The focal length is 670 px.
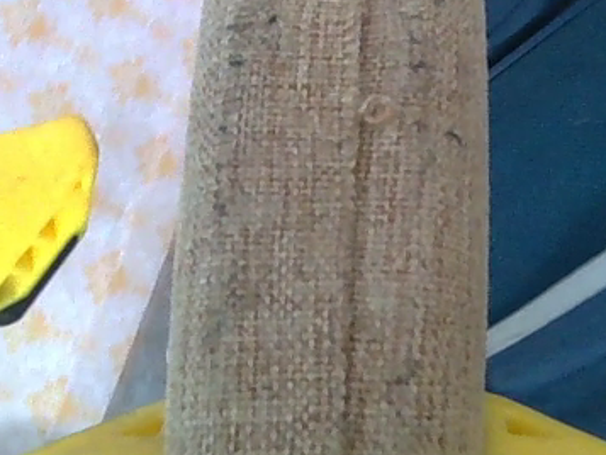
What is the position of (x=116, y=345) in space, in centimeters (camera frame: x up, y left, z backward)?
(-12.9, 20.5, -75.1)

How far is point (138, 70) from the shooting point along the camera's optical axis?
756 millimetres

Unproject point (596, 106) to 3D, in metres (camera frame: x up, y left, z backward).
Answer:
(0.044, -0.106, -0.232)

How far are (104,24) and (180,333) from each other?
74.0 cm

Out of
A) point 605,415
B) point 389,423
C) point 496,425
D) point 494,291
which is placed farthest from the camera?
point 494,291

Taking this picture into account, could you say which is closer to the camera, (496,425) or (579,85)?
(496,425)

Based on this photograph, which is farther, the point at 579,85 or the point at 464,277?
the point at 579,85

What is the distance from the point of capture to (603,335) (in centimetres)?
21.5

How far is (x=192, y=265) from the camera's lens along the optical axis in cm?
6.4

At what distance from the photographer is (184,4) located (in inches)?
31.07

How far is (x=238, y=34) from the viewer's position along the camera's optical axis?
0.065 metres

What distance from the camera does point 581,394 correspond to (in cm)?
22.0

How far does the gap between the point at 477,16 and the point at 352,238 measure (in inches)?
1.13

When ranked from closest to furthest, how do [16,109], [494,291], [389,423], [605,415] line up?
[389,423] → [605,415] → [494,291] → [16,109]

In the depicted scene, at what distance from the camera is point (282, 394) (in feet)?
0.197

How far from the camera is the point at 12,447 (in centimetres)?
69.5

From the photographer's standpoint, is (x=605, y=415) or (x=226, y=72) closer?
(x=226, y=72)

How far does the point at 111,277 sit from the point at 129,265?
2.4cm

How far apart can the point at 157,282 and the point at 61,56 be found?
263 mm

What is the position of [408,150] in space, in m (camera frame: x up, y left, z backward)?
(0.008, -0.010, -0.064)

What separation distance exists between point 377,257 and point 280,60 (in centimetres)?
2.1

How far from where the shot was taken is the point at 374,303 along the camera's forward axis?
0.061 metres

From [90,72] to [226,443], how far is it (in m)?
0.728
